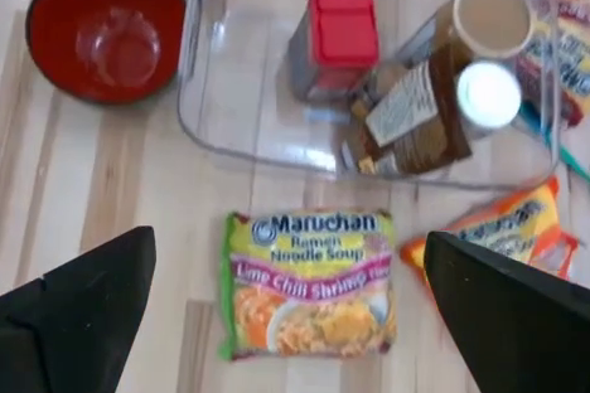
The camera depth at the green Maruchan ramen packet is 30 cm.
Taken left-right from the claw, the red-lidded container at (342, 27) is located 5 cm to the right.
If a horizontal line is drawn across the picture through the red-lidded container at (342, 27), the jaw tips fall below it.
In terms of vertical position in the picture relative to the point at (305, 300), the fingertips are further up.
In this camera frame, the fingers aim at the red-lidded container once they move up.
